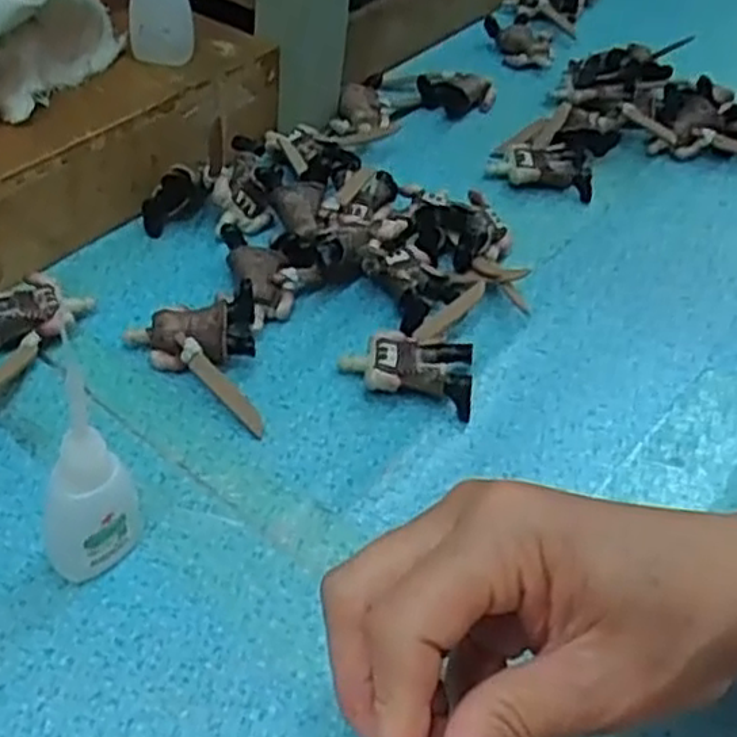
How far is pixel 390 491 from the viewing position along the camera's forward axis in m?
0.364

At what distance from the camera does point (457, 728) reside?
23.3 centimetres

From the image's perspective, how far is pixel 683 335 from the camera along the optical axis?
17.93 inches

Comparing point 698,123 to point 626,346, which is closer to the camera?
point 626,346

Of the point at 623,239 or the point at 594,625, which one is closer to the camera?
the point at 594,625

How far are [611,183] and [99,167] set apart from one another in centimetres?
30.8

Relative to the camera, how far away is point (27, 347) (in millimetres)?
377

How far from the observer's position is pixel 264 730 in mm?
294

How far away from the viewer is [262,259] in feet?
1.390

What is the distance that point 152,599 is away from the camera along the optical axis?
12.49 inches

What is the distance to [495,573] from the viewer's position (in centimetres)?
23.0

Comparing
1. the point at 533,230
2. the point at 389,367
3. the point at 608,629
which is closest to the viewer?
the point at 608,629

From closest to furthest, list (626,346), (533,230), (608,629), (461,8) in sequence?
(608,629), (626,346), (533,230), (461,8)

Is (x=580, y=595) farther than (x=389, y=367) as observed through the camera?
No

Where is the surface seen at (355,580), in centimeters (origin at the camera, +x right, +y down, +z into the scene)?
(-0.4, 5.8, 25.0)

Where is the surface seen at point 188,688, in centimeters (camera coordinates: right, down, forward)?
(-6.0, 10.6, 29.9)

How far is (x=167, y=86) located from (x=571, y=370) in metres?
0.255

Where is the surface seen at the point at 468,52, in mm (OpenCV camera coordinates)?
(74, -237, 649)

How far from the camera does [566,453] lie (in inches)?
15.47

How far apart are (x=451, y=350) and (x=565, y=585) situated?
177 millimetres

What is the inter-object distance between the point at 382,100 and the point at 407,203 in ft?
0.336

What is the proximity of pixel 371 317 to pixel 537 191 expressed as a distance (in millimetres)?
157

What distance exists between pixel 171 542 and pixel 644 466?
20.1cm
